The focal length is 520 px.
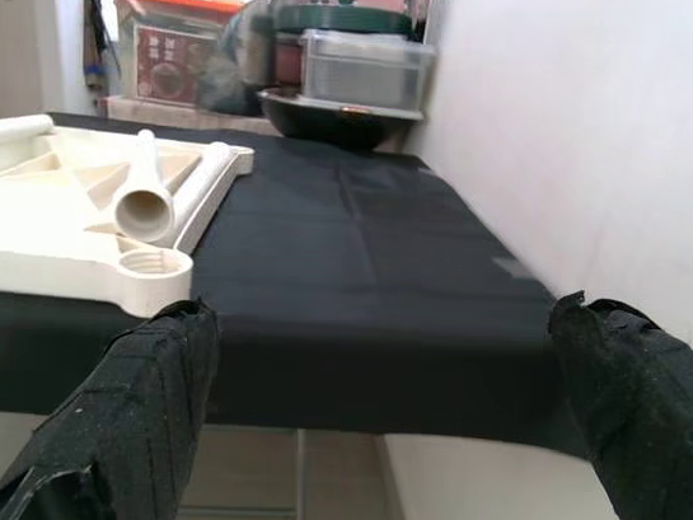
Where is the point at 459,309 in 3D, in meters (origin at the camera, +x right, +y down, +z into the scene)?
(0.104, 0.046, 0.477)

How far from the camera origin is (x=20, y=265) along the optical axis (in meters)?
0.37

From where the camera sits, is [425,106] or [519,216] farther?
[425,106]

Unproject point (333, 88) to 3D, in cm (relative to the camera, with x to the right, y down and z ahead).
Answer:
(-2.8, -37.1, 111.9)

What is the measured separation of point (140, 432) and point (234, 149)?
0.81 m

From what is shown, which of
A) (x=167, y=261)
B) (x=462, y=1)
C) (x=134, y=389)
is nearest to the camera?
(x=134, y=389)

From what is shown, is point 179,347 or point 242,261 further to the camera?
point 242,261

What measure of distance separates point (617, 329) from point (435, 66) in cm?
110.8

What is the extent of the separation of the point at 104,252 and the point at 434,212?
49.2 cm

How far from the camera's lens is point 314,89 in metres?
1.12

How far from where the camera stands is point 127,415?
0.07 meters

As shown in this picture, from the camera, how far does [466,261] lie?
60.0 cm

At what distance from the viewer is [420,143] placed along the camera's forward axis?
116.3 centimetres

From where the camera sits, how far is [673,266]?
0.42m

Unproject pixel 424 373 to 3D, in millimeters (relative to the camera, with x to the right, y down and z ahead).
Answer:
(62, 91, 414)

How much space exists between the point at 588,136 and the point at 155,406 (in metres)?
0.57

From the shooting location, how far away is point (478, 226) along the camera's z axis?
735 mm

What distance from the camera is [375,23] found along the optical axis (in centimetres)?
110.4

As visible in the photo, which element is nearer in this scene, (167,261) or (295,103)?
(167,261)

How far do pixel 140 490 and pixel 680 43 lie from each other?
0.53 metres

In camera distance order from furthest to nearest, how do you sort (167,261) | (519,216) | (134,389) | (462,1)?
(462,1)
(519,216)
(167,261)
(134,389)

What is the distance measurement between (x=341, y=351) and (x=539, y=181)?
1.235 feet

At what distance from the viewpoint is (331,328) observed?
41.4 cm
